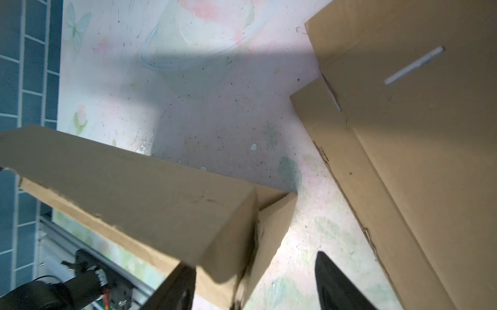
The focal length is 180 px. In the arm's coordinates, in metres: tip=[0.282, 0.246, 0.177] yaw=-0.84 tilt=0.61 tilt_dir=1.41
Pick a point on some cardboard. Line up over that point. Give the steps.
Cardboard: at (411, 137)
Spot straight below the gripper: (295, 202)
Error right in the image ≈ 0.124 m
Error up in the image ≈ 0.075 m
Image right, in the arm's axes = (cos(yaw), sin(yaw)) = (cos(-0.84), sin(-0.84)) = (0.667, -0.745)
Image up, in the arm's axes = (-sin(yaw), cos(yaw)) = (0.745, 0.667)
Move = error right × image right + error up × image up = 0.124 × (0.667, -0.745) + 0.075 × (0.745, 0.667) = (0.139, -0.042) m
New position = tip + move = (0.282, 0.246) + (0.139, -0.042) = (0.421, 0.204) m
Length of the move = √(0.139² + (-0.042)²) = 0.145 m
Already lined up (within 0.02 m)? 0.145 ≥ 0.02, so no
